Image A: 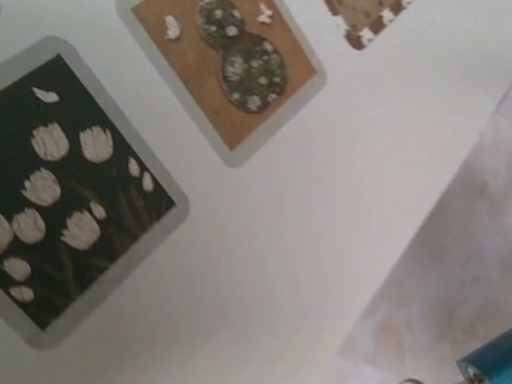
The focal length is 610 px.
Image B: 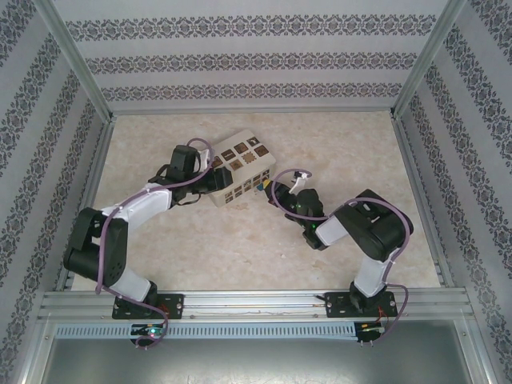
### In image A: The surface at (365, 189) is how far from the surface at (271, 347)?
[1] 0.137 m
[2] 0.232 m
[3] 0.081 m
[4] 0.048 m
4

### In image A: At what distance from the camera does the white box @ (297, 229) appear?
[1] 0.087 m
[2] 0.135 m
2

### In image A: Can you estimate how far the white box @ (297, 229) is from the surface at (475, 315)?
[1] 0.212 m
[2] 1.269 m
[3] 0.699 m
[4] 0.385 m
1

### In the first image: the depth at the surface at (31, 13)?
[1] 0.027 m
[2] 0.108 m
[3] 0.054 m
2

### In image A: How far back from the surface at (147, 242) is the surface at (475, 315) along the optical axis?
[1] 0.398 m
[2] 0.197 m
2

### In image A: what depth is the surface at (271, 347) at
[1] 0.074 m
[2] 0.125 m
2

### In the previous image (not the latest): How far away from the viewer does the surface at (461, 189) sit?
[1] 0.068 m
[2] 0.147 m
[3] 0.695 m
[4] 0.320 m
4

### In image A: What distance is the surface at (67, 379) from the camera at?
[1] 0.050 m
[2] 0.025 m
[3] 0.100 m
3

